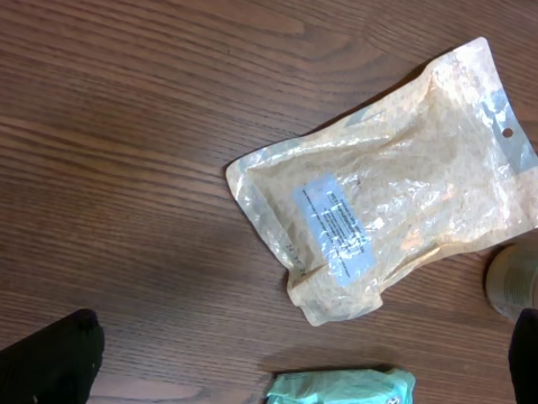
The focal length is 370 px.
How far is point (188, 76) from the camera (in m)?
0.259
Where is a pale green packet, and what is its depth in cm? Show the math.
Location: (368, 386)
Edges: (271, 386), (413, 386)
Size in the image = 413 - 271 = 142 px
Actual size ≈ 11.2 cm
Distance from the camera = focal length * actual size / size in the image = 370 * 11.2 / 142 = 29.2 cm
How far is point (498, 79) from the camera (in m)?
0.289
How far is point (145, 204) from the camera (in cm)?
25.7
